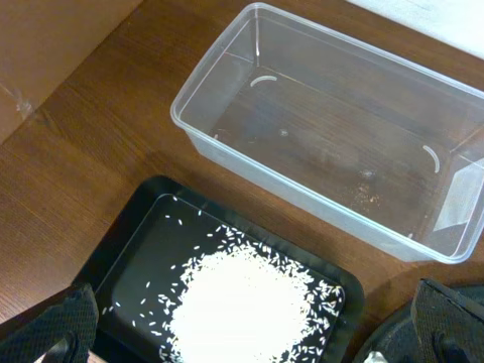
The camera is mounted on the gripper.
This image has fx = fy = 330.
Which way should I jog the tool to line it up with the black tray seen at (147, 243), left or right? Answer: Left.
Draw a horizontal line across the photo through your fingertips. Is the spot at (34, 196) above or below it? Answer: Above.
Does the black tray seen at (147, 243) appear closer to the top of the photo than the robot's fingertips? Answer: Yes.
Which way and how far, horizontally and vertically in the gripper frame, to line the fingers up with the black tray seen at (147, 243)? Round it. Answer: 5 inches to the left, 6 inches down.
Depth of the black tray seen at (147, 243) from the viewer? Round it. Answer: 15 inches.
